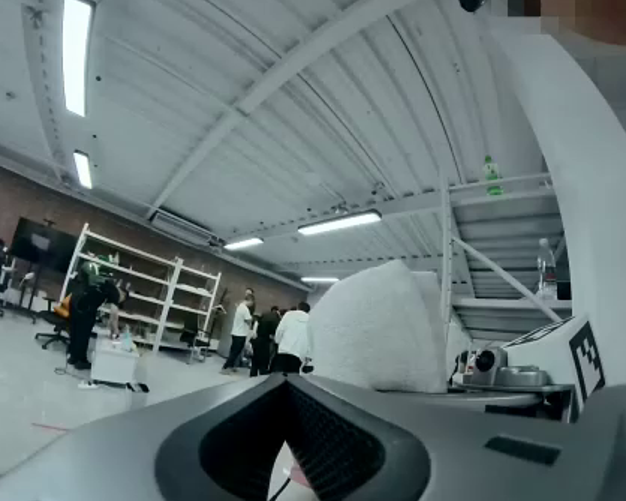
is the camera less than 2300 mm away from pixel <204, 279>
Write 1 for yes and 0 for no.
0

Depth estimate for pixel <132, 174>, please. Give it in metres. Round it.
Maybe 2.87 m.

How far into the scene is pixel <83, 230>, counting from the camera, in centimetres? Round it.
276 cm, roughly.

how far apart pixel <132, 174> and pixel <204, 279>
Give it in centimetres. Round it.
Straight line: 271 cm.

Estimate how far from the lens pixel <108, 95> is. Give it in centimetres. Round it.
Depth: 146 cm.

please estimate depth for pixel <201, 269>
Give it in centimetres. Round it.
Maybe 480 cm.

